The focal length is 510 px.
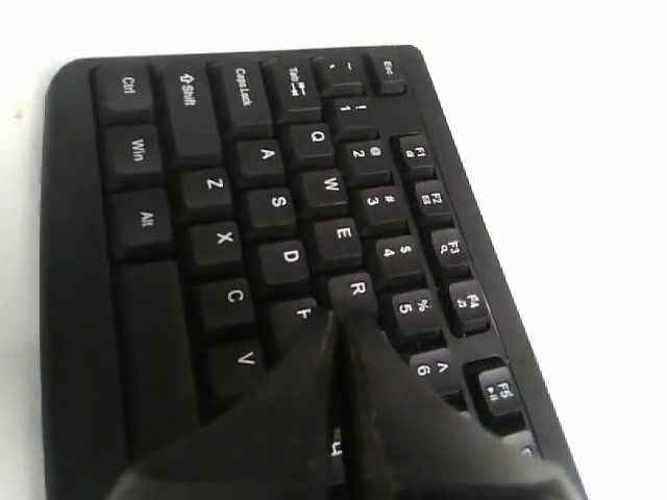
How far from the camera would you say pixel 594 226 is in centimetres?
22.0

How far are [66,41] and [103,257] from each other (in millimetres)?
95

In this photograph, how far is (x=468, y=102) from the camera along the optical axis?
0.230 m

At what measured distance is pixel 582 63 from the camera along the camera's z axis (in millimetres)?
259

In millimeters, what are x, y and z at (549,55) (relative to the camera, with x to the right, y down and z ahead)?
(107, -86, 255)

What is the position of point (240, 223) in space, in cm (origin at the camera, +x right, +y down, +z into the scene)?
(-3.0, -0.2, 16.4)

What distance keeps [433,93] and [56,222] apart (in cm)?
14.2

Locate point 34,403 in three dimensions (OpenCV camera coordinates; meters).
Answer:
(-0.084, 0.049, 0.146)

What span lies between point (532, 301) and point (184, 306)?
0.129 m

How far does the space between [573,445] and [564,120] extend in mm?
141

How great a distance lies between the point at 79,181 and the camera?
159 millimetres

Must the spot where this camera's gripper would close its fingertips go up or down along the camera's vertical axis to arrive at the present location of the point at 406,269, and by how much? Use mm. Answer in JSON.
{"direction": "up", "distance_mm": 21}

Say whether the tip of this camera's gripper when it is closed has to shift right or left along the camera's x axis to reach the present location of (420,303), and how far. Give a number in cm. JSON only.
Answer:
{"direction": "right", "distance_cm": 2.7}

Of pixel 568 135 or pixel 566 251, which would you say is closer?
pixel 566 251

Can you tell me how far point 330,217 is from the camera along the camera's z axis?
0.172 m

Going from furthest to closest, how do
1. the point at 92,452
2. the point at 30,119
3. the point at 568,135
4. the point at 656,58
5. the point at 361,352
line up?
the point at 656,58
the point at 568,135
the point at 30,119
the point at 92,452
the point at 361,352

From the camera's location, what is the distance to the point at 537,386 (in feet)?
0.543

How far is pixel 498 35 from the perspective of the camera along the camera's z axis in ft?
0.827

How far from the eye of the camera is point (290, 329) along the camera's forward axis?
152 mm

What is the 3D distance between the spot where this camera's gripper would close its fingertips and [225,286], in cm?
4.9

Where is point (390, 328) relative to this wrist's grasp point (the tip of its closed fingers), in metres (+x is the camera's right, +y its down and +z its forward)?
(0.016, -0.002, 0.041)

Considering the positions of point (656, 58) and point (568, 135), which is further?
point (656, 58)

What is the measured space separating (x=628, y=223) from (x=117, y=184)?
0.207 m

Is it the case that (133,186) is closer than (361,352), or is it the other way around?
(361,352)

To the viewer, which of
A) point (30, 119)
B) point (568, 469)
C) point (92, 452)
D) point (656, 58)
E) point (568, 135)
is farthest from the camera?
point (656, 58)

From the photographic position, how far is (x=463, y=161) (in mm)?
216

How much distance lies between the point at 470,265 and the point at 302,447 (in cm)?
12.8
